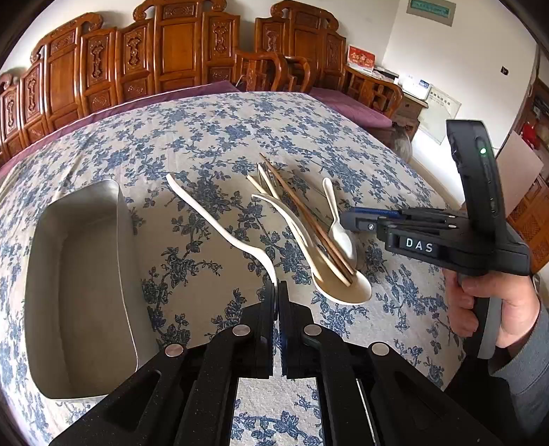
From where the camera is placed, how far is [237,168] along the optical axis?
0.30m

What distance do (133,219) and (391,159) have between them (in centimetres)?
50.2

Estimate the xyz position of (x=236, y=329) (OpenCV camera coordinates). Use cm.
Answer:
(-1.5, 4.1, 7.6)

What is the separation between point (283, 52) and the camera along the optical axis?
1.05 meters

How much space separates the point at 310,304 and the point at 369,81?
1.48m

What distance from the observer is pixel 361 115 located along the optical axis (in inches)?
36.41

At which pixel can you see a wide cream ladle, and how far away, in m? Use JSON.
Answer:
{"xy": [342, 288], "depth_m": 0.185}

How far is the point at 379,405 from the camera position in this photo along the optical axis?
0.04 metres

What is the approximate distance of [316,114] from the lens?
0.53 meters

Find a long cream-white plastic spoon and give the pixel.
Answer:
(214, 224)

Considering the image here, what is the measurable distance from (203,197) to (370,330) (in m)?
0.24

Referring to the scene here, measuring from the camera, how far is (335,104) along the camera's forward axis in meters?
0.91

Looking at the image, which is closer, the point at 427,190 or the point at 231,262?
the point at 231,262

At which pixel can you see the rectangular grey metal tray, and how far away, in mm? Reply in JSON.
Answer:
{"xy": [122, 262], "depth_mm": 135}

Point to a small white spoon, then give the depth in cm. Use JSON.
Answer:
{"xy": [342, 234], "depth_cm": 22.4}

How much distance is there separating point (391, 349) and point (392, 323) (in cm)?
15.6

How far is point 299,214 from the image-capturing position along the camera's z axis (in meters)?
0.26

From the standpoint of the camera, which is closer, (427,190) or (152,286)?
(152,286)

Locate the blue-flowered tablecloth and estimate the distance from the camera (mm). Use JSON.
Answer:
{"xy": [213, 135], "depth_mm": 364}

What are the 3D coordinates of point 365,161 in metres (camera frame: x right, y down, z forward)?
(0.180, -0.123, 0.389)

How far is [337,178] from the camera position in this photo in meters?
0.33
